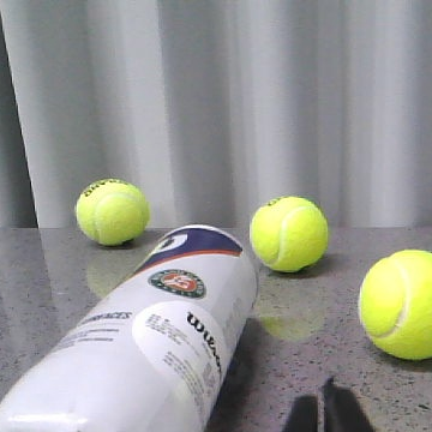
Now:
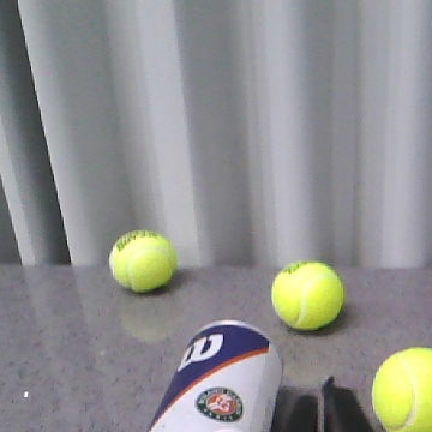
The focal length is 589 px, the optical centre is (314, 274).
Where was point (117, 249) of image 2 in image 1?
[83, 195]
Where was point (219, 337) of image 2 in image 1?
[183, 236]
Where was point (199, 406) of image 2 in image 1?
[153, 281]
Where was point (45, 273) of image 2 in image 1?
[7, 233]
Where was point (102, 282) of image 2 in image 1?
[68, 240]
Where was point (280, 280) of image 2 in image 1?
[259, 214]
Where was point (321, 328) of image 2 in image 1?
[303, 269]
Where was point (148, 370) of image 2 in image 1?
hidden
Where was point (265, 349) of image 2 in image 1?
[237, 253]
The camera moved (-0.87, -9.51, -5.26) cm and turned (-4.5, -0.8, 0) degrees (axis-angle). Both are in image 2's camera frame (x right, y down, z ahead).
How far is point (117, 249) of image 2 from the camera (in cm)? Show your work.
In image 1: (83, 195)
Lens distortion: small
Without the rotation = (83, 195) rotated by (4.5, 0.8, 0) degrees = (89, 148)
Disparity in y = 148 - 249 = -101 px
Pixels from centre = 148 - 274 = -126 px
Depth = (focal length * move down - pixels from centre * move ahead) / disparity = (589 * (-9.51) - (-126) * (-5.26)) / (-101) = (-5601.39 - 662.76) / (-101) = -6264.15 / (-101) = 62.0 cm
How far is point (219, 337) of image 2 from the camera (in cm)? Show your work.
In image 1: (183, 236)
Lens distortion: small
Without the rotation = (183, 236) rotated by (4.5, 0.8, 0) degrees = (191, 189)
Disparity in y = 189 - 337 = -148 px
Pixels from centre = 189 - 274 = -85 px
Depth = (focal length * move down - pixels from centre * move ahead) / disparity = (589 * (-9.51) - (-85) * (-5.26)) / (-148) = (-5601.39 - 447.1) / (-148) = -6048.49 / (-148) = 40.9 cm
